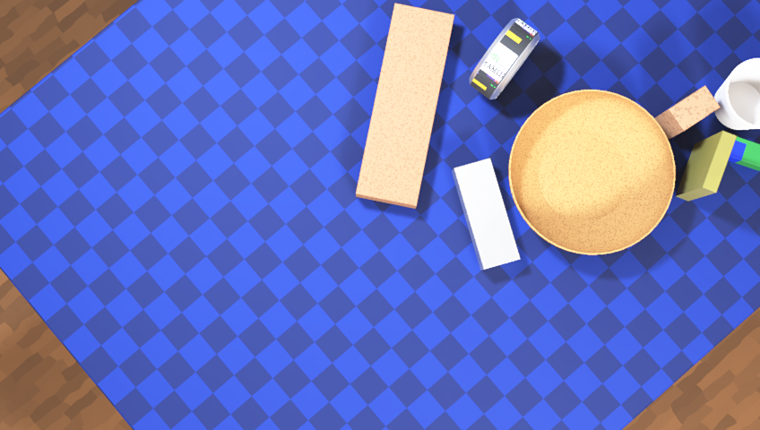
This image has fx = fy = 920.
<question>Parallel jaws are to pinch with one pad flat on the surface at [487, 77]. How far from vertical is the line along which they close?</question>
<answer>Approx. 52°.</answer>
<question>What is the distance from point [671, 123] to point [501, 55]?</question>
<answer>Approx. 7.7 inches.</answer>
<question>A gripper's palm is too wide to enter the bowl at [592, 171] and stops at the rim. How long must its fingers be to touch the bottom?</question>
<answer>Approx. 1.6 inches.</answer>
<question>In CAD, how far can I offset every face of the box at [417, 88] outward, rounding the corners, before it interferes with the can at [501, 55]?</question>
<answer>Approx. 1.1 inches.</answer>
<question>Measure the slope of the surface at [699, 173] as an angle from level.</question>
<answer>Approx. 90°.</answer>
